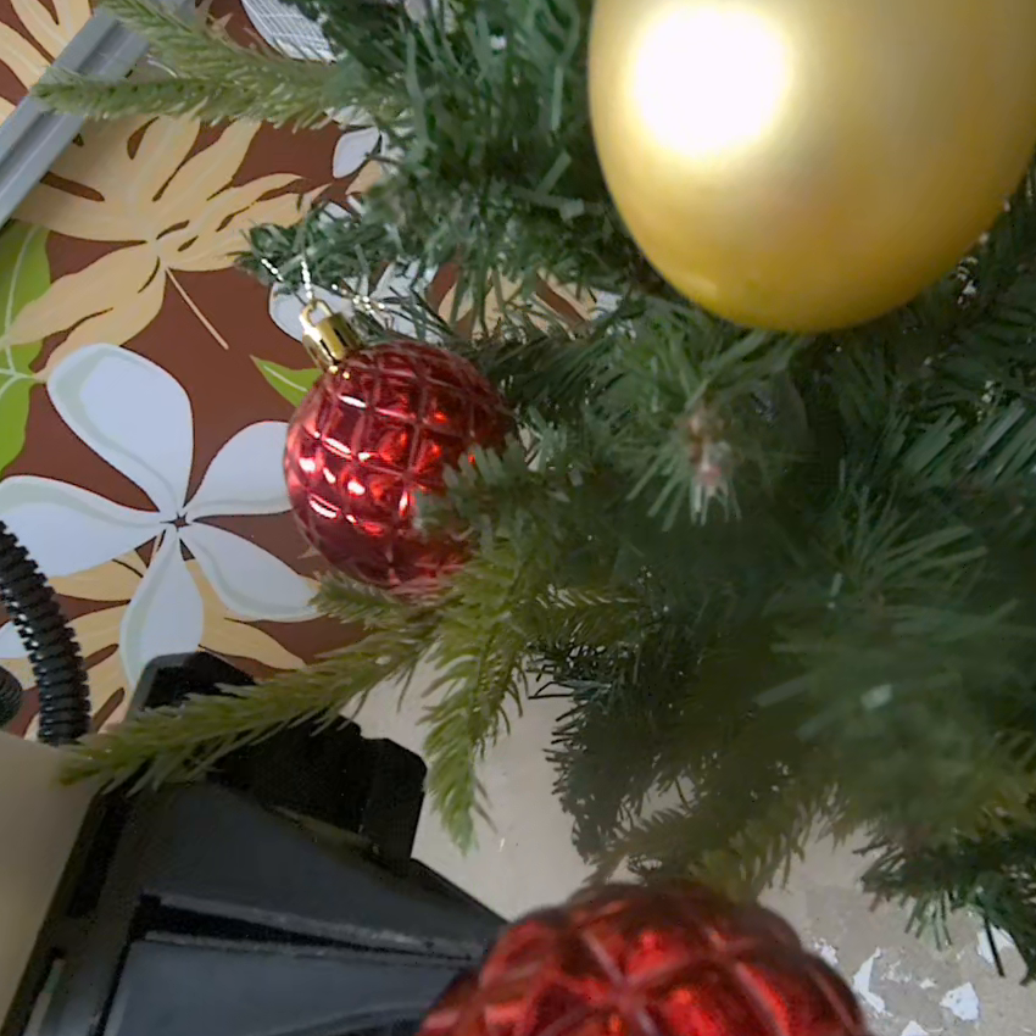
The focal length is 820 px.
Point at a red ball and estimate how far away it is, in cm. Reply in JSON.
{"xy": [404, 406], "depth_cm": 17.7}
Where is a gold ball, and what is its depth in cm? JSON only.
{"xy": [826, 45], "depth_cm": 8.7}
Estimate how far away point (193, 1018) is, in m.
0.14
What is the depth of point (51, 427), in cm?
61.1
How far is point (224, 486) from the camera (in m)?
0.69
